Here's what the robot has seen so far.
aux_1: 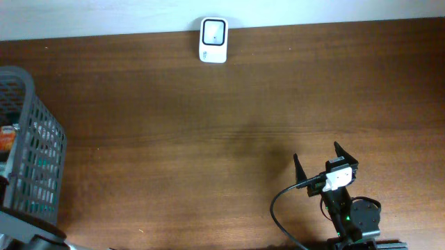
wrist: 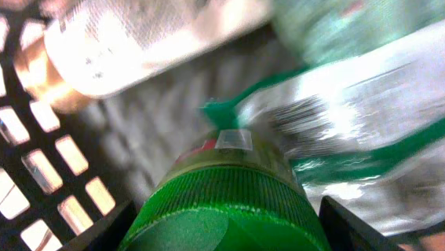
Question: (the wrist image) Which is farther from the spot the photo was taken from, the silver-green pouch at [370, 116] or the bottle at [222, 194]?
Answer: The silver-green pouch

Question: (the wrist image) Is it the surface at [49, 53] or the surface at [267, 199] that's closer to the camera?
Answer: The surface at [267, 199]

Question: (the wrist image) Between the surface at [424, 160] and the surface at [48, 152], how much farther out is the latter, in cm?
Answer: Around 3.8 cm

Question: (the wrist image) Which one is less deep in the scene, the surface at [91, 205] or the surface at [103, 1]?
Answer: The surface at [103, 1]

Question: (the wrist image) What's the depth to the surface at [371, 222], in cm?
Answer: Around 14.7 cm

